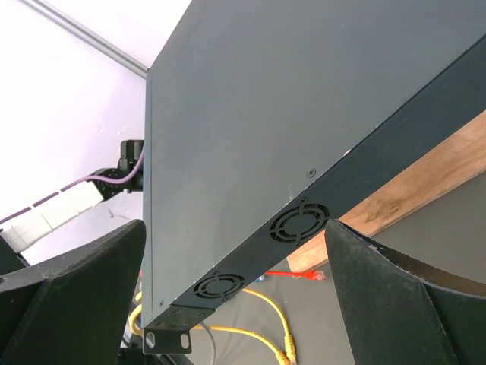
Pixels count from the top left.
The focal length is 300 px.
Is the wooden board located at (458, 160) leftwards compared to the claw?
no
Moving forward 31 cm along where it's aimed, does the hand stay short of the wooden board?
no
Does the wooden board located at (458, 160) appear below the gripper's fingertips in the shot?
no
